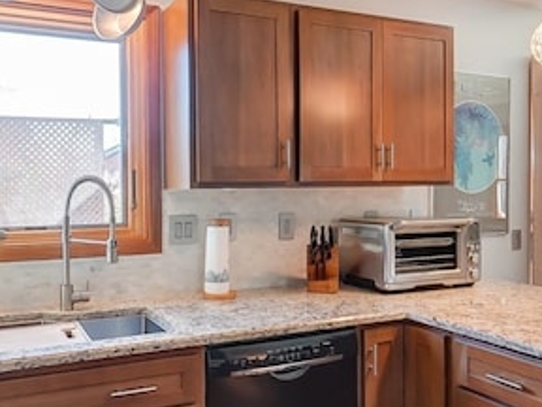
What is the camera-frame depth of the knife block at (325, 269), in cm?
243.6
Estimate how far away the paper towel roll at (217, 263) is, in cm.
227.7
